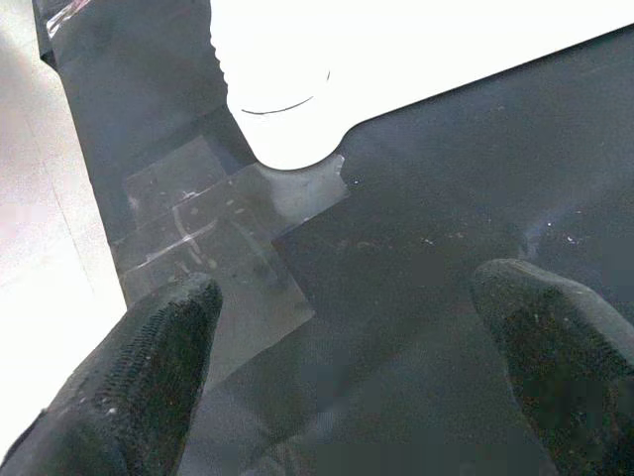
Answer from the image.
Input: From this vantage point, how far off is pixel <601, 389>? Report lengths in meters.
Output: around 0.063 meters
Input: Work out how far pixel <313, 220> is from pixel <129, 391>. Report lengths in meters.
Output: around 0.161 meters
Input: Between pixel <586, 214> and pixel <163, 427>, how far is it? Report lengths in meters.
Output: around 0.185 meters
Input: How far off is pixel <129, 391> from whoever took this picture? Report lengths in meters.
Output: around 0.061 meters
Input: Please tell me the depth of pixel <586, 214> as seen from the camera. Report lengths in meters.
Output: around 0.177 meters
